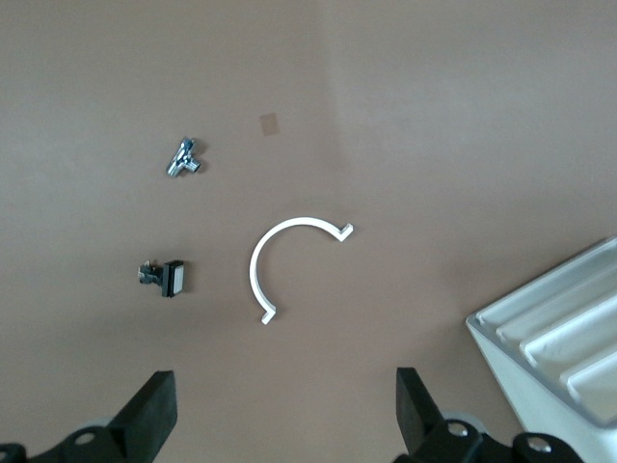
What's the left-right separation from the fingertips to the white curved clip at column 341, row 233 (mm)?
Right by 54mm.
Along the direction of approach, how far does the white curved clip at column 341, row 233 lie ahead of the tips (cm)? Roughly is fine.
39cm.
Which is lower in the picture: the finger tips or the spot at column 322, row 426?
The spot at column 322, row 426.
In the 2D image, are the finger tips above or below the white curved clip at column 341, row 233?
Below.
